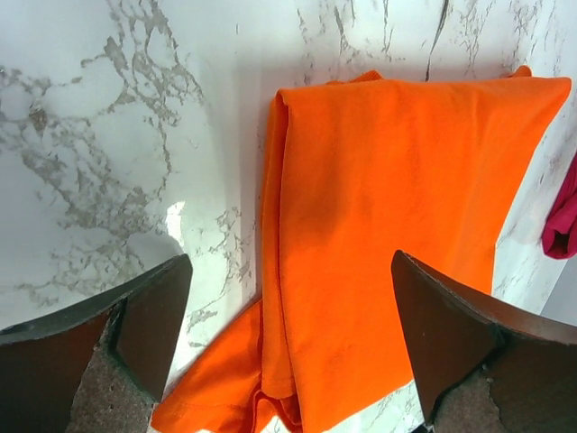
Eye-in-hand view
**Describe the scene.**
A bright orange piece of fabric lies partly folded on a pale, marbled surface. Two dark gripper fingers reach in from the bottom corners, and part of a deep pink item shows at the right edge.

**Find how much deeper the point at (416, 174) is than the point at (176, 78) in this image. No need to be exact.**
47 mm.

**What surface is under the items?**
They are on a white surface with a grey marble-like pattern.

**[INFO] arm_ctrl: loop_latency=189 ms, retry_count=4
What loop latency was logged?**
The logged loop latency was 189 ms.

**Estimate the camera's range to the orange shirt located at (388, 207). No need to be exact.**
171 mm.

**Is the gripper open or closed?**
It is open.

